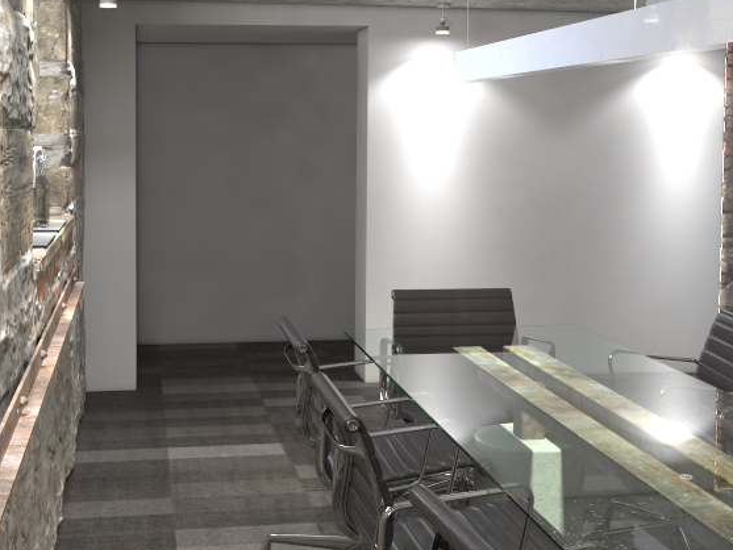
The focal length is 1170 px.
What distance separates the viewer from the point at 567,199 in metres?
6.85

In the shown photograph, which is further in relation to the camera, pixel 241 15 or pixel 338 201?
pixel 338 201

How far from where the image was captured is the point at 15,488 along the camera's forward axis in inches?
115

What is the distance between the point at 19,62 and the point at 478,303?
88.5 inches

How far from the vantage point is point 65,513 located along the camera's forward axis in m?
4.44

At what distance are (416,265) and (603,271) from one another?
114cm

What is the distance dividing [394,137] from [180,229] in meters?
1.90

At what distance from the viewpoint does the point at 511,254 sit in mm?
6826

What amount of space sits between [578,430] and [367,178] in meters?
3.83

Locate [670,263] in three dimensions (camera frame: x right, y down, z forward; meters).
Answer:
(1.82, -0.07, 7.03)

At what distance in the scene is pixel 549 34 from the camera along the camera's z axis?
331cm

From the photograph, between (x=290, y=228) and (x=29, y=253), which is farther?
(x=290, y=228)

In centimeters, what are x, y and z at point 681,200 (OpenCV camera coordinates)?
(188, -45, 699)

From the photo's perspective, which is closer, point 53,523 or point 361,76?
point 53,523

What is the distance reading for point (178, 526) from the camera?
14.1 feet

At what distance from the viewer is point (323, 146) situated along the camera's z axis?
7.91 m

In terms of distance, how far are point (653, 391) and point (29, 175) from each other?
1.86 metres

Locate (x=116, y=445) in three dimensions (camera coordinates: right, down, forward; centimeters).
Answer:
(-114, 77, 538)

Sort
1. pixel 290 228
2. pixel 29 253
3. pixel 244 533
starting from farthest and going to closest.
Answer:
pixel 290 228 → pixel 244 533 → pixel 29 253

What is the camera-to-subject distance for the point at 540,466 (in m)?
2.61

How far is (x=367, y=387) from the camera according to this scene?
6.63 meters

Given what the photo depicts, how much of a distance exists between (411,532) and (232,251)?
5046 mm

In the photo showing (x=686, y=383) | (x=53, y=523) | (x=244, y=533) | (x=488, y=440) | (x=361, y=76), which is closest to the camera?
(x=488, y=440)
